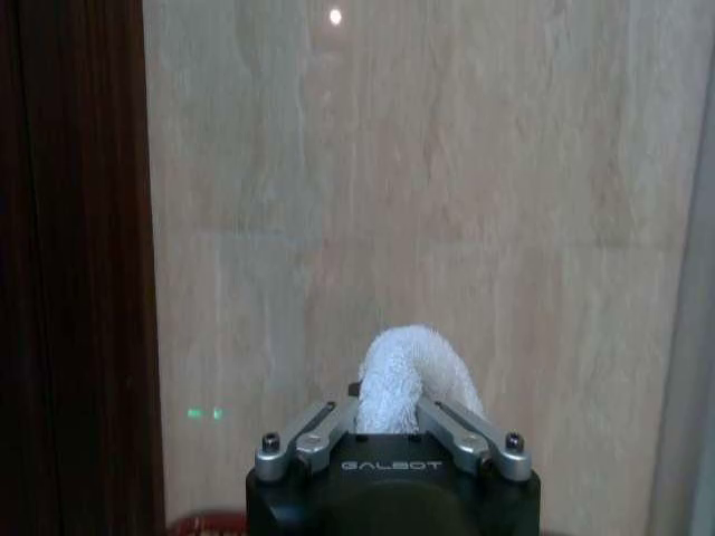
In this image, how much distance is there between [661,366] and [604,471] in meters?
0.12

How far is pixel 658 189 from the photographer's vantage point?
404 millimetres

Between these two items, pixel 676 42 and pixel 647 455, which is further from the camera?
pixel 647 455

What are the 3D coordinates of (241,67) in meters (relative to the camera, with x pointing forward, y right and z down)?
(0.396, -0.132, -0.167)

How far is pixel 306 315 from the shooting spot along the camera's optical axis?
43.1cm

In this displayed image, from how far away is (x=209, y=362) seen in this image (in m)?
0.44

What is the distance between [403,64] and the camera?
1.282ft

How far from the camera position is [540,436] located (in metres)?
0.44

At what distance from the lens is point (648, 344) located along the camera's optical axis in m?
0.43

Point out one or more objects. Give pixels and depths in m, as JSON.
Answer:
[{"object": "tan tiled wall", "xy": [447, 201], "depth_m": 0.410}, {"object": "towel", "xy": [408, 380], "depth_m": 0.185}]

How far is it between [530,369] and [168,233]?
0.44 meters

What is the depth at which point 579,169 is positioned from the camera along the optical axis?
40.3cm

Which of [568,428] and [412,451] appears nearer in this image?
[412,451]

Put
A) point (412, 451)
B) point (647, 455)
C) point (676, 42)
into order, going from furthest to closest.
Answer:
point (647, 455) → point (676, 42) → point (412, 451)

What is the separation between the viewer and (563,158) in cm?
40.2

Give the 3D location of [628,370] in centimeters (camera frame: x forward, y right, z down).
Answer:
(43.3, 31.9, 8.9)

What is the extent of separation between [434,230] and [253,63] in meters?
0.24

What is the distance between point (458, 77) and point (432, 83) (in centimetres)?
2.8
